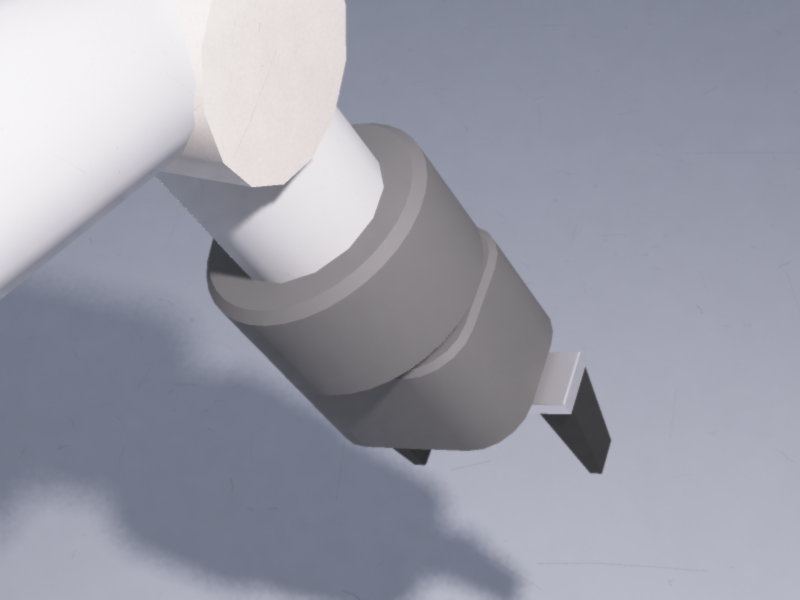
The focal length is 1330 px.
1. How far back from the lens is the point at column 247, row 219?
It's 13.8 inches away.
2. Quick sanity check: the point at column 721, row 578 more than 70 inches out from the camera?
No.
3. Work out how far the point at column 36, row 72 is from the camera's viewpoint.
Roughly 9.6 inches from the viewpoint.
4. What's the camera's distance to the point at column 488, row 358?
The point at column 488, row 358 sits about 15.4 inches away.
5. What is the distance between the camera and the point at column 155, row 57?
About 11.1 inches from the camera.
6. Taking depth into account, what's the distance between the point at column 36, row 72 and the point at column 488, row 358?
Estimated: 7.2 inches.
